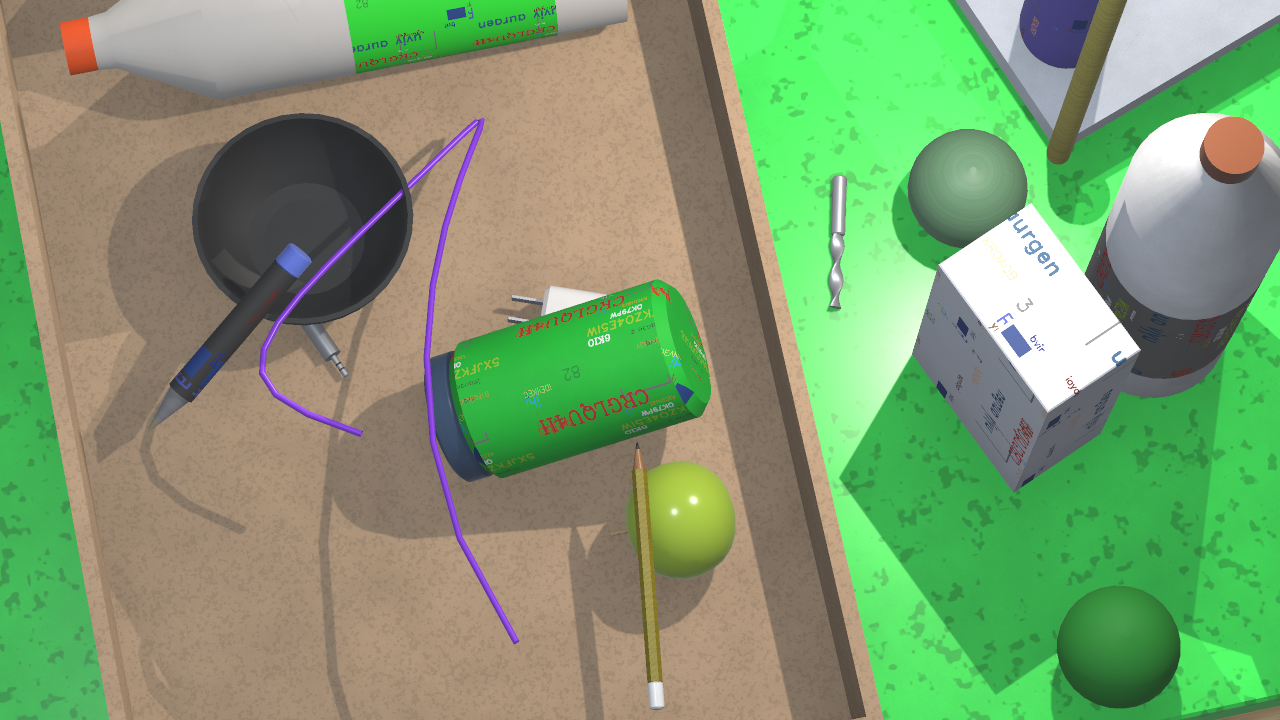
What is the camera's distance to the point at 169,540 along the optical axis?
2.39 metres

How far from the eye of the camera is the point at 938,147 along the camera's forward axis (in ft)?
7.89

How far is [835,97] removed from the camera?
2.47 meters

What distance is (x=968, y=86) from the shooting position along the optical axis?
247.4 cm

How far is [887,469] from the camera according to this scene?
241.1cm

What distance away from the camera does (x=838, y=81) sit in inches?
97.35

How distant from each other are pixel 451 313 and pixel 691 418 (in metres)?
0.17

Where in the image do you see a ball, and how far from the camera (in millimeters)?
(1118, 647), 2319 millimeters

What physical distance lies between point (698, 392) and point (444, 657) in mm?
205

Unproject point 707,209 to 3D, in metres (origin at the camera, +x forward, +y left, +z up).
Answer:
(2.447, -0.038, 0.085)

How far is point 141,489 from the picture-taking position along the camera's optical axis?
239.6 cm

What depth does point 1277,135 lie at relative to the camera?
2.47 m

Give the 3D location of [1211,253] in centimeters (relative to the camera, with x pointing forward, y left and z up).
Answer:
(219.0, -28.8, 5.4)

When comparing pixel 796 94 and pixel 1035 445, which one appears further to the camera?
pixel 796 94

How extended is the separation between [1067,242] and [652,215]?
0.23 metres

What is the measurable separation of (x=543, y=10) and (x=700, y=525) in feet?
1.00
